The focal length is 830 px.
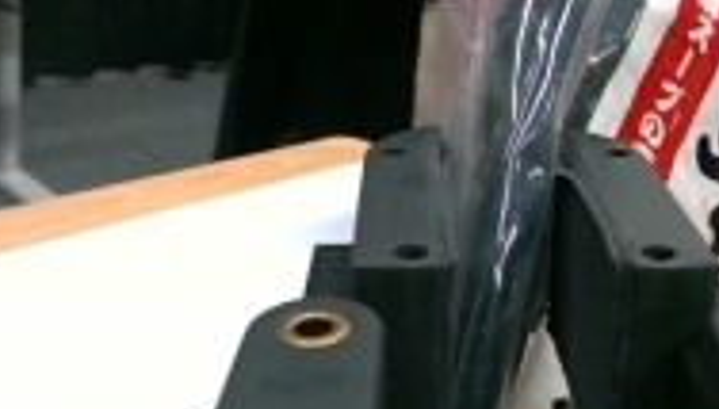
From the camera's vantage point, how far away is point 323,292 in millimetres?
96

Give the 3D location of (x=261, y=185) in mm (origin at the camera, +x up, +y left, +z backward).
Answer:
(13, 66, -586)

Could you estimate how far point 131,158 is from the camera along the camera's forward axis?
2.14 m

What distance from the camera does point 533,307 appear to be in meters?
0.10

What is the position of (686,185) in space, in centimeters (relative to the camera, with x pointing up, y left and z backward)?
(0.3, -5.2, -12.7)

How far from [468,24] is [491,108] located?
0.044 ft

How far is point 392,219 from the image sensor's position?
92 millimetres

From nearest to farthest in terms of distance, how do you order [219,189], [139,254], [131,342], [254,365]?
[254,365]
[131,342]
[139,254]
[219,189]

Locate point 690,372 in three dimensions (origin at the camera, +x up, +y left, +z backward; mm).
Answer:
(-16, -32, -77)

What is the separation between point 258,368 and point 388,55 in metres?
1.56

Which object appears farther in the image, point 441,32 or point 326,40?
point 326,40

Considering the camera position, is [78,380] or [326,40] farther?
[326,40]

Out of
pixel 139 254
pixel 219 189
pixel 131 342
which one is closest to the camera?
pixel 131 342

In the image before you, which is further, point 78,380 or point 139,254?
point 139,254

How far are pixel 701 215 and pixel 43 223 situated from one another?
0.43 m

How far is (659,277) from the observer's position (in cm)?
7.8

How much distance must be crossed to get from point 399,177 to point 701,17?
6.6 centimetres

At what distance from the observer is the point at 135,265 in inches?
17.81

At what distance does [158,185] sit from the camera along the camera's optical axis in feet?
1.86

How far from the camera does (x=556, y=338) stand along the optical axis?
102 mm

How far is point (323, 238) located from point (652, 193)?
431 millimetres

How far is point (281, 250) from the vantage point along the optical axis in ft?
1.63
